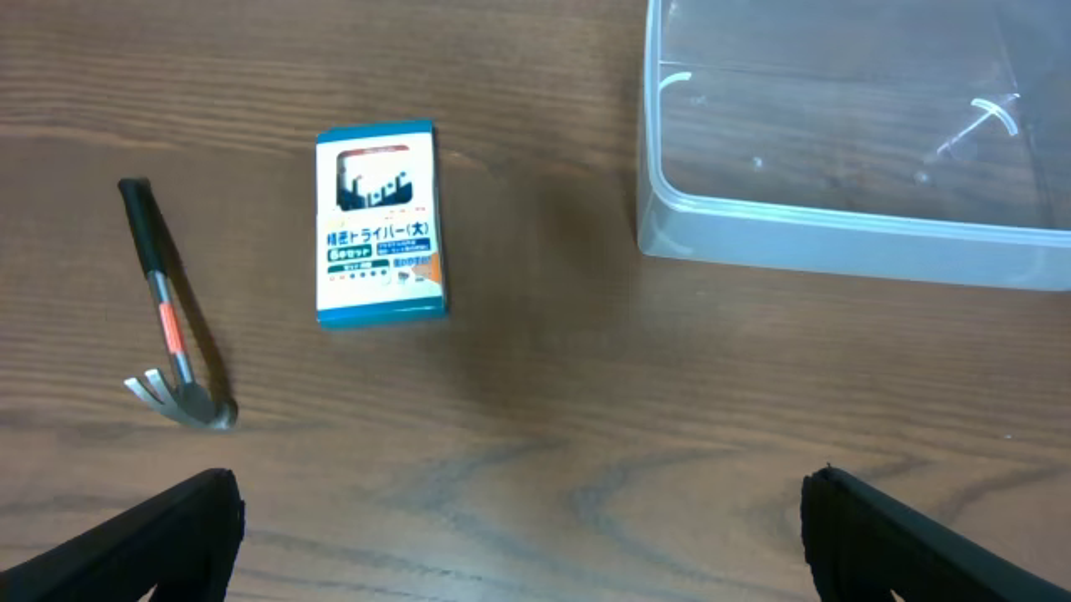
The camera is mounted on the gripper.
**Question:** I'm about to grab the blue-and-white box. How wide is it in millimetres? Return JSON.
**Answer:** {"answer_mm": 76}

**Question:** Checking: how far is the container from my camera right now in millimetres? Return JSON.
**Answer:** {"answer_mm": 399}

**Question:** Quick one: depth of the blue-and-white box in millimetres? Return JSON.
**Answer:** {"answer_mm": 330}

